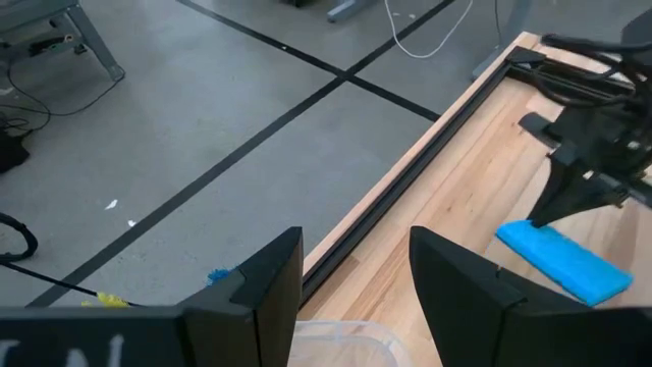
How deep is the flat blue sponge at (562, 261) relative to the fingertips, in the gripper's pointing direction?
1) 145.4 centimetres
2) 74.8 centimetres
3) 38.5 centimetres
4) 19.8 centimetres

4

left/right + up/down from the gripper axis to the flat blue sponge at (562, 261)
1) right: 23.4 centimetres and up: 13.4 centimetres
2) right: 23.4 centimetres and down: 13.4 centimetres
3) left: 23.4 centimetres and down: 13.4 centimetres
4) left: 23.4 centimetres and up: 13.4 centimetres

2

